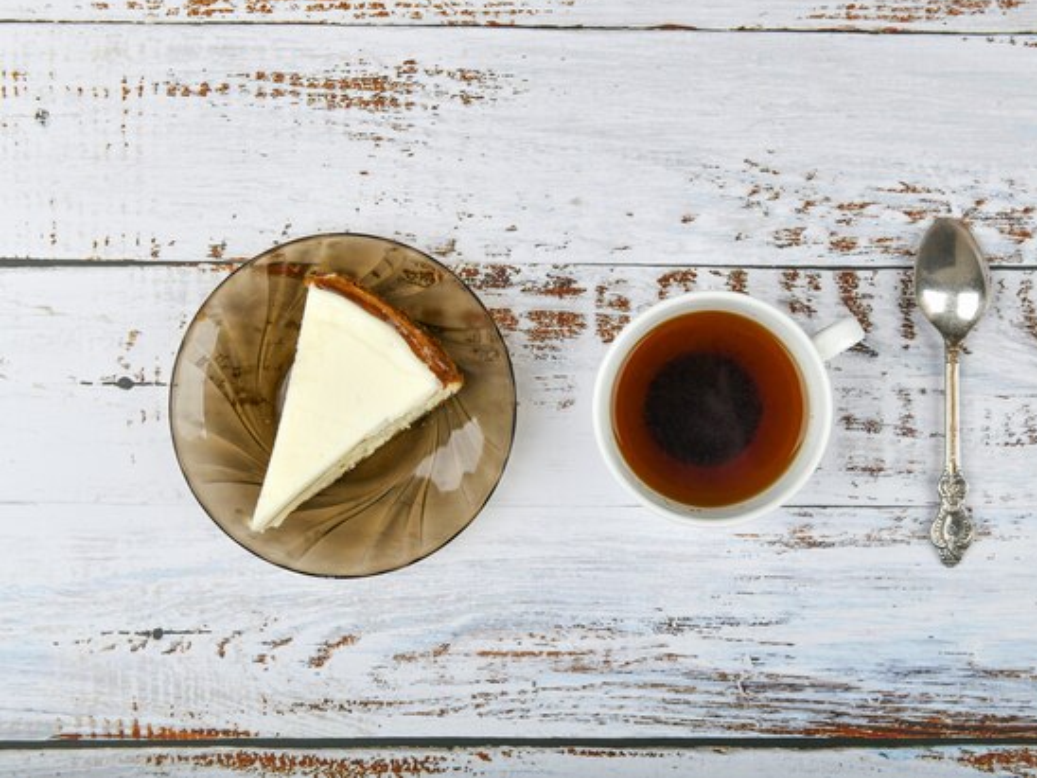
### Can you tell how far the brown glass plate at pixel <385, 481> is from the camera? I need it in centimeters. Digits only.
66

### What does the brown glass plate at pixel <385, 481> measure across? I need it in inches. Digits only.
5

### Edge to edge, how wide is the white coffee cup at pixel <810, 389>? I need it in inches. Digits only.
4

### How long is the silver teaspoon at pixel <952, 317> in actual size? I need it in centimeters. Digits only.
14

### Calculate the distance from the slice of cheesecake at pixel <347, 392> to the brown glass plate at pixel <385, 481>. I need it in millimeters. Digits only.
41

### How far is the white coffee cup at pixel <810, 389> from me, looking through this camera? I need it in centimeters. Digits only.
64

